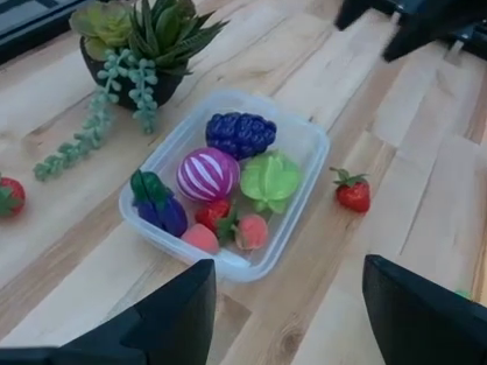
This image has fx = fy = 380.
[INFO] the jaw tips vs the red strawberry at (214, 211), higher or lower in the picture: lower
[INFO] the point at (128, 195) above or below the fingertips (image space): above
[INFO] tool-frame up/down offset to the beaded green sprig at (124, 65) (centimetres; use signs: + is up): 6.0
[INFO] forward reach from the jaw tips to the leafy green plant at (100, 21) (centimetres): 27.9
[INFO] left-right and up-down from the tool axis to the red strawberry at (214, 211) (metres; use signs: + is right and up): -0.041, -0.050
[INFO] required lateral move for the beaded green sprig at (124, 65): left
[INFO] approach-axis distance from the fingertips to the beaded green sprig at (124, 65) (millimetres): 263
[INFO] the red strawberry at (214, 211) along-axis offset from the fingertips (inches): 7.3
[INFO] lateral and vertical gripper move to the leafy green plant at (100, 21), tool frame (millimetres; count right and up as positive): -149, 98
